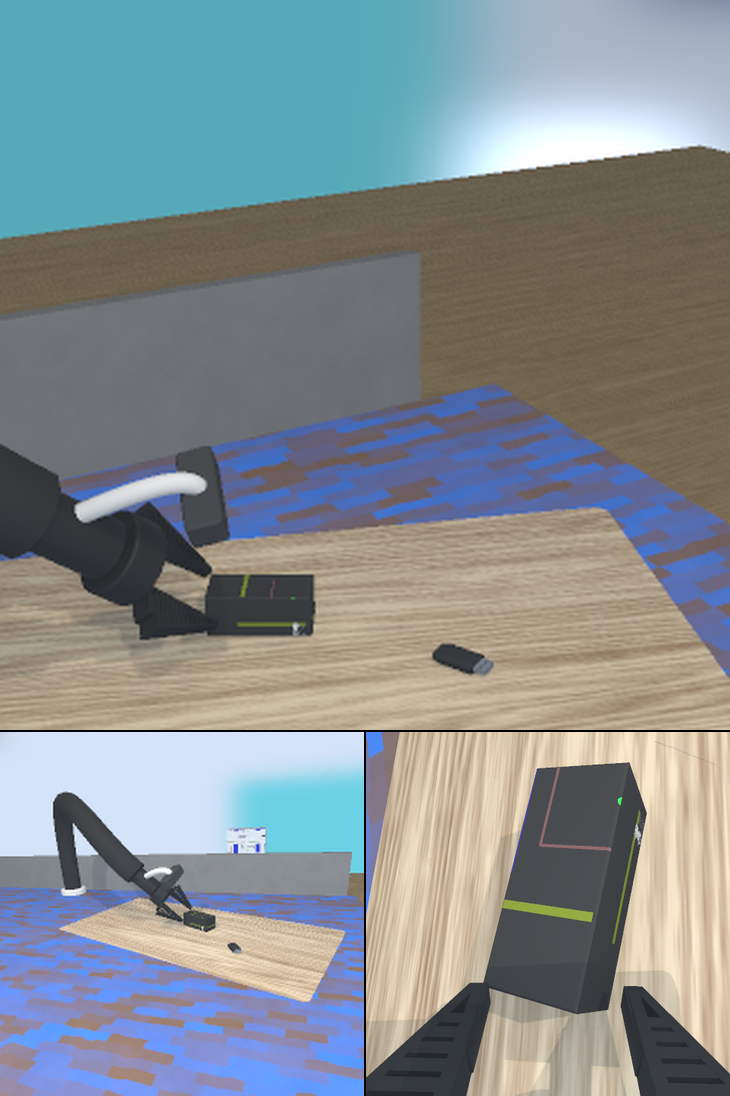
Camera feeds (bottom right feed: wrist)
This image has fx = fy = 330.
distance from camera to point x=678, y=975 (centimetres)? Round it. Looking through the camera, point x=678, y=975 is about 11 cm away.
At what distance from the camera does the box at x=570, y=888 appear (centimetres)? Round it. From the viewpoint of this photo, the box at x=570, y=888 is 10 cm away.
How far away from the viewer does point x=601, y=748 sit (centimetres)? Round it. Point x=601, y=748 is at a depth of 15 cm.
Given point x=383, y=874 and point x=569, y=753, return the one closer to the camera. The nearer to the camera, of point x=383, y=874 and point x=569, y=753, is point x=569, y=753.
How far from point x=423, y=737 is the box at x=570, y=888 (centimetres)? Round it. The segment joining the box at x=570, y=888 and point x=423, y=737 has a length of 17 cm.
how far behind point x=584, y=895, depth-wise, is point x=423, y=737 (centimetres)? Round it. The extra depth of point x=423, y=737 over point x=584, y=895 is 11 cm.
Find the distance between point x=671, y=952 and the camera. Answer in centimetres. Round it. From the lens, point x=671, y=952 is about 12 cm away.
